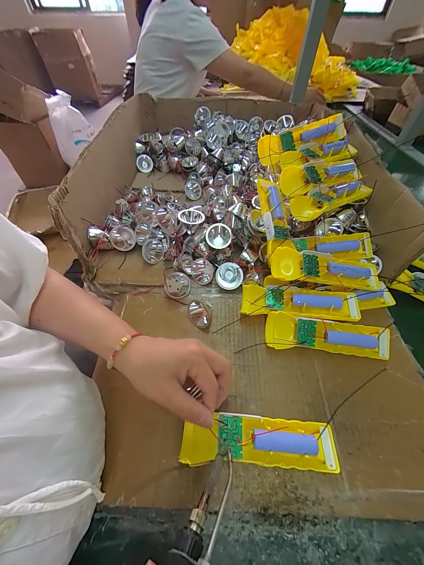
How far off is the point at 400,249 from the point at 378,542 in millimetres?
328

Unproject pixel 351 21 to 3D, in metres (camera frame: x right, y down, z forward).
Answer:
(0.815, -1.532, 1.255)

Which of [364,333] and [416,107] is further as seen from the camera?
[416,107]

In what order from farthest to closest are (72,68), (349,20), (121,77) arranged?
1. (121,77)
2. (72,68)
3. (349,20)

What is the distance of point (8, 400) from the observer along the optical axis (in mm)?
157

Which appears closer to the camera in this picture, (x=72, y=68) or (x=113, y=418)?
(x=113, y=418)

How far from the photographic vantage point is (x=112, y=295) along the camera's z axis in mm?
358

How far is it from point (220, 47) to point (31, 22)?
4.783 feet

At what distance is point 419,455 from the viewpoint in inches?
8.74

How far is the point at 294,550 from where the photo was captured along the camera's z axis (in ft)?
0.637

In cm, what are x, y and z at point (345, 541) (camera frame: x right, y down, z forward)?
(12.2, 23.6, 19.5)

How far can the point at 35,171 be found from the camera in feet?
3.923

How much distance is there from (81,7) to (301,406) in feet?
6.566

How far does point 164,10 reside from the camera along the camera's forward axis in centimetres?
56.1

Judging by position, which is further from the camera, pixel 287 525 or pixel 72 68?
pixel 72 68

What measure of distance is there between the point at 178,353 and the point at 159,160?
20.90 inches

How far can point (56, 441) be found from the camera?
0.173m

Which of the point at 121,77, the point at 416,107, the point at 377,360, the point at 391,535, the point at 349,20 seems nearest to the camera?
the point at 391,535

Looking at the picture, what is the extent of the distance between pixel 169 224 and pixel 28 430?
0.979 ft

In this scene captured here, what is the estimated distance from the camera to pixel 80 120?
3.544ft

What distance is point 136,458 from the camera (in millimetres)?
233

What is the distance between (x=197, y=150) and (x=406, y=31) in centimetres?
185.7

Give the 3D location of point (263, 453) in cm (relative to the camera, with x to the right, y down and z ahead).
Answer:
(5.3, 17.5, 21.9)
